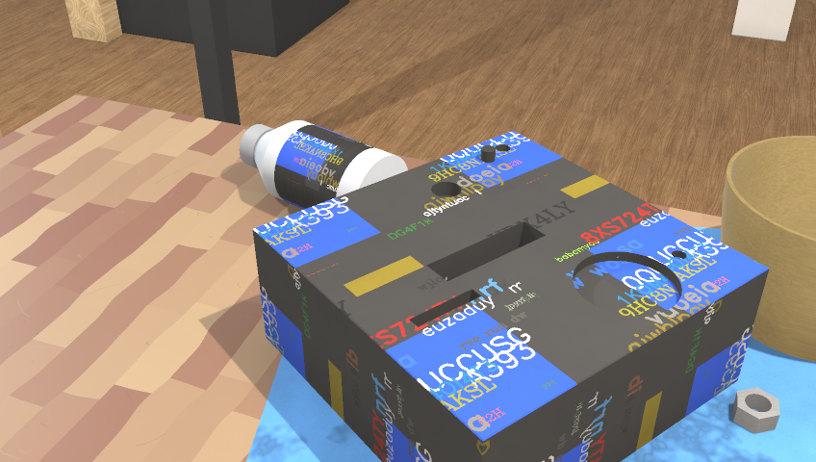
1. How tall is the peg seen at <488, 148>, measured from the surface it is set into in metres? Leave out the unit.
0.007
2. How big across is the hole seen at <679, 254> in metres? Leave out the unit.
0.007
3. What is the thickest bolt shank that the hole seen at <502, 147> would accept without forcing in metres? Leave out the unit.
0.009
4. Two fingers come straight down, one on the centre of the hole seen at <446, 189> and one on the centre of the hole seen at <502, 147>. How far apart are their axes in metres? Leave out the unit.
0.058
